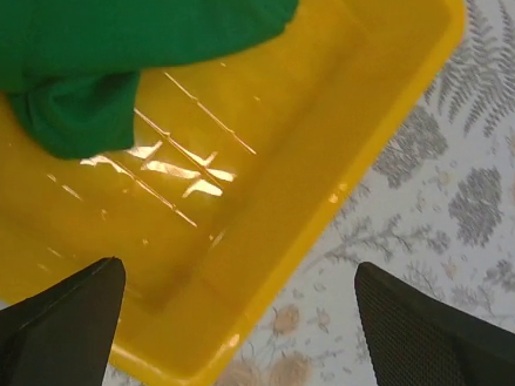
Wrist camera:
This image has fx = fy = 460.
<question>Of the right or left border of the picture, which does the green t-shirt seen at x=49, y=18 sit away from?
A) right
B) left</question>
<answer>A</answer>
<question>Ignoring the half of the frame that the part of the green t-shirt seen at x=49, y=18 is missing from, which half remains to look at, left or right?
A) left
B) right</question>
<answer>A</answer>
